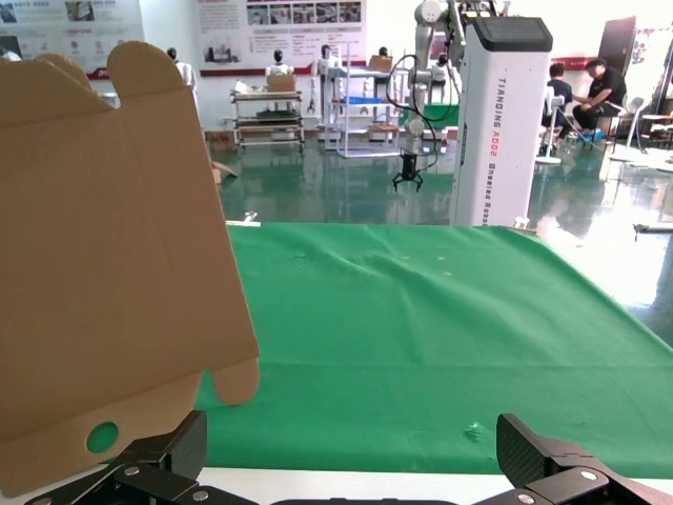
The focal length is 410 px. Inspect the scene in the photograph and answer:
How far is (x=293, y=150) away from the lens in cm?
527.3

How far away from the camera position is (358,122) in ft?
17.54

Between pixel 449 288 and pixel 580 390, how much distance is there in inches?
8.53

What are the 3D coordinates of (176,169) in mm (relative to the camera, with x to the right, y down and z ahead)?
(-120, -62, 302)

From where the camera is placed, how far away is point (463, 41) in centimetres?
164.0

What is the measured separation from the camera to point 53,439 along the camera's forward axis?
316 millimetres

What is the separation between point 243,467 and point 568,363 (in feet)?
1.10

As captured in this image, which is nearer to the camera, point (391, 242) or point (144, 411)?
point (144, 411)

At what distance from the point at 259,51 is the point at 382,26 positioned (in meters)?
1.77

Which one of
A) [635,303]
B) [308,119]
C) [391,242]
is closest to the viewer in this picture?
[391,242]

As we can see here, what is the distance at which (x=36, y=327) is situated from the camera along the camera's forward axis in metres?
0.30

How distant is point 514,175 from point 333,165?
3241 mm

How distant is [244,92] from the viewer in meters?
5.26

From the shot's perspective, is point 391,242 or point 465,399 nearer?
point 465,399

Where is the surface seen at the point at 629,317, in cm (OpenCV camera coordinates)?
(36.3, 7.8, 51.0)

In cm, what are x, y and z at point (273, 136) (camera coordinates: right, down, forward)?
(-87.5, -160.0, 556.2)

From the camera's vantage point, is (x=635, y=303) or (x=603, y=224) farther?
(x=603, y=224)

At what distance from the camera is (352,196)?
3666 mm

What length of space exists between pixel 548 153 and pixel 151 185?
4.87m

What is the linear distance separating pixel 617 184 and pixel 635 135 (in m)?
1.02

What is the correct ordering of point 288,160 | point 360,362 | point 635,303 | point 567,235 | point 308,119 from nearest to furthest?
point 360,362, point 635,303, point 567,235, point 288,160, point 308,119

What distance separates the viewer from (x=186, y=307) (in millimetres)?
336

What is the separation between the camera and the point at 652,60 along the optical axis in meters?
4.34
